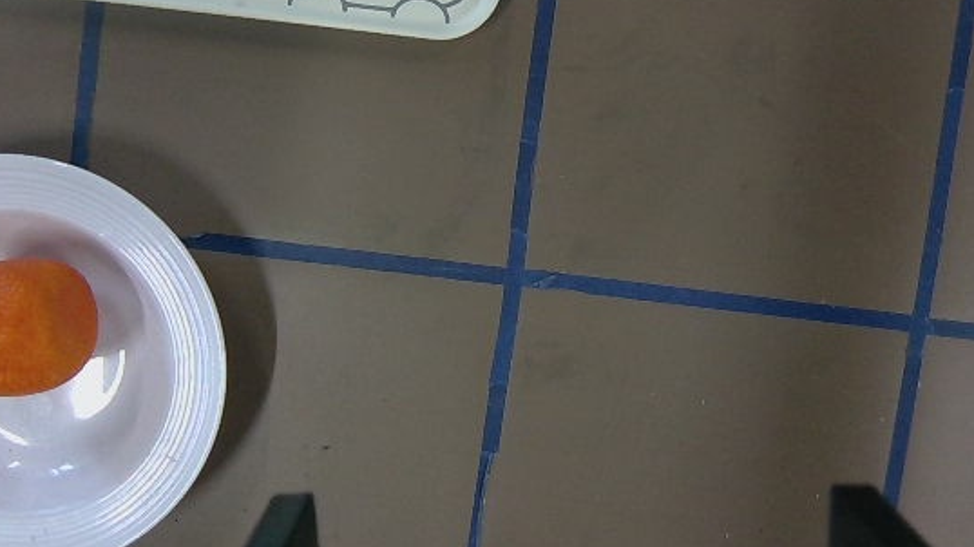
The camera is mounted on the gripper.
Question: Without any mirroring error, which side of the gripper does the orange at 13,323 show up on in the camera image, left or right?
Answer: left

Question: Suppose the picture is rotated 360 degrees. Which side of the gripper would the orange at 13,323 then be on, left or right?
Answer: left

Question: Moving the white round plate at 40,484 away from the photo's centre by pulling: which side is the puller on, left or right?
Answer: left

